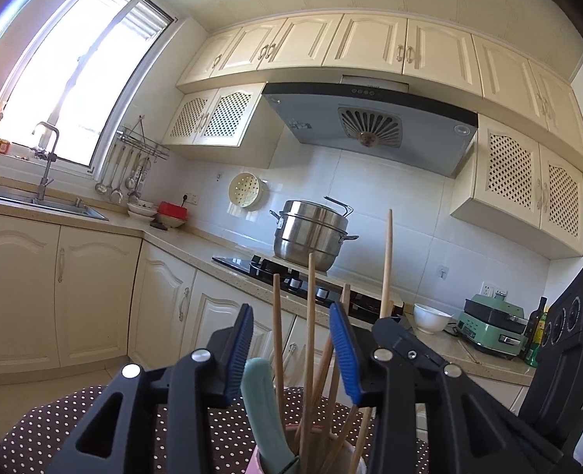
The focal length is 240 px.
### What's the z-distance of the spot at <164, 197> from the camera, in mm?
1614 mm

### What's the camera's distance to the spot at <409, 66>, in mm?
752 mm

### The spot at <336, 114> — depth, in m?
0.964 m

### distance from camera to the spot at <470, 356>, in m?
0.492 m

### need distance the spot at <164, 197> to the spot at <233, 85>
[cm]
94.6 cm

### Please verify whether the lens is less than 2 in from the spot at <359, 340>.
nope

